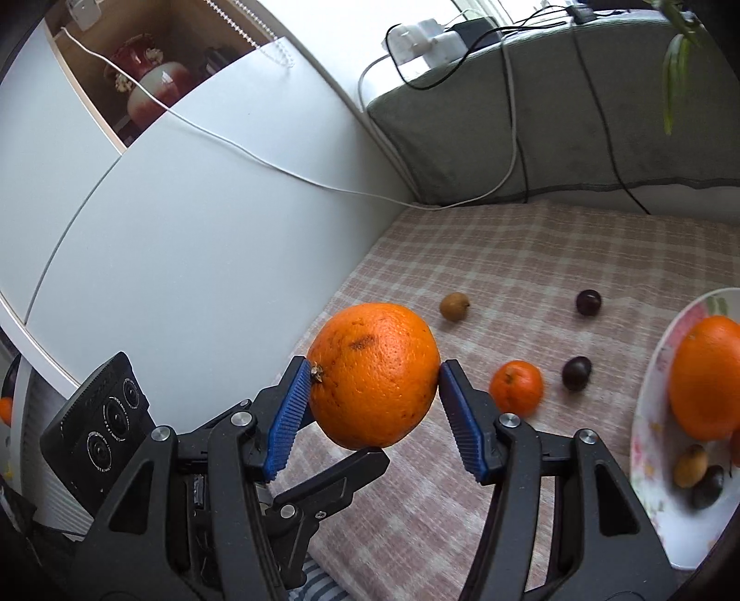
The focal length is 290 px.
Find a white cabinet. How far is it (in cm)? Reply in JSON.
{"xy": [185, 254], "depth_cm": 32.7}
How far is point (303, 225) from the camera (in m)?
0.419
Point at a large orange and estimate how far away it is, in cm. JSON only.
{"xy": [375, 375], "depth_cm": 10.3}
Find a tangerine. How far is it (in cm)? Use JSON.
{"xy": [516, 387], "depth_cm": 17.2}
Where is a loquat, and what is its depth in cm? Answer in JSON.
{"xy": [454, 305], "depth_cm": 27.8}
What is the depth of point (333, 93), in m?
0.392
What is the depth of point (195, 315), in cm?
34.9
